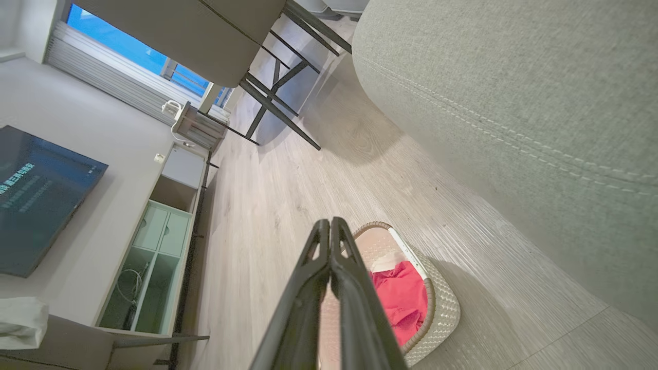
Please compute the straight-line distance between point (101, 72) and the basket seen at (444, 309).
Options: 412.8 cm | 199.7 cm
412.8 cm
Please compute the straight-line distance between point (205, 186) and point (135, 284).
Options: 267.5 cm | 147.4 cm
147.4 cm
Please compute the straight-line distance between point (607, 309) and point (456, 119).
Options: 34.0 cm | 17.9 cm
34.0 cm
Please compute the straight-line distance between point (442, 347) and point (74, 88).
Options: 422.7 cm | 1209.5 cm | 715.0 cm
422.7 cm
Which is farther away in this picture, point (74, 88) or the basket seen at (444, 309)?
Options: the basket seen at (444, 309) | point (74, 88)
point (74, 88)
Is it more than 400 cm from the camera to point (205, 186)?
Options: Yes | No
No
